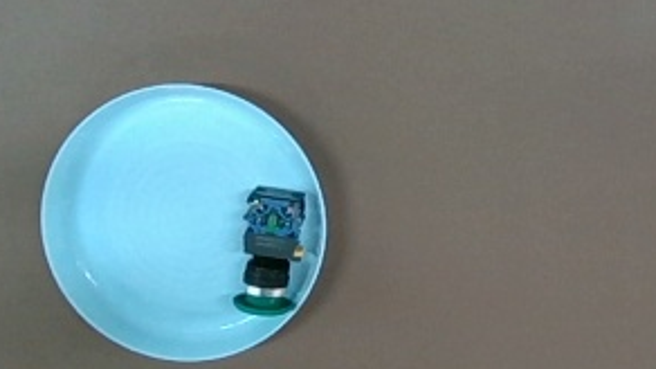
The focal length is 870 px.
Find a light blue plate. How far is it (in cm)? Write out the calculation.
Location: (153, 178)
Edge pixels: (41, 222), (324, 222)
Span in the image = 324 - 41 = 283 px
Actual span ~ 18.5 cm
Distance from the camera = focal length * actual span / span in the image = 870 * 18.5 / 283 = 56.9 cm
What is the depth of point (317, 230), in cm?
57.3
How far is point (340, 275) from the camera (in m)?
0.589
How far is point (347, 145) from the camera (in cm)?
57.8
